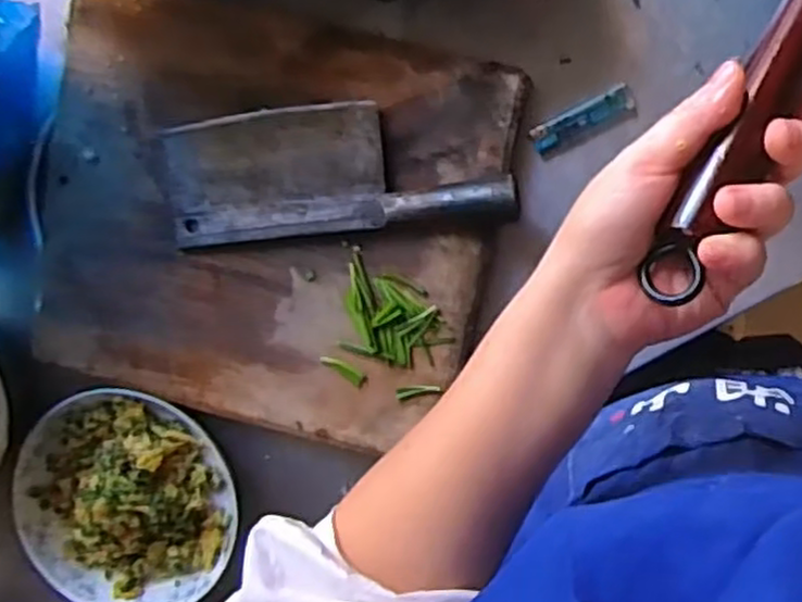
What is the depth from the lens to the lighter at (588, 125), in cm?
59.6
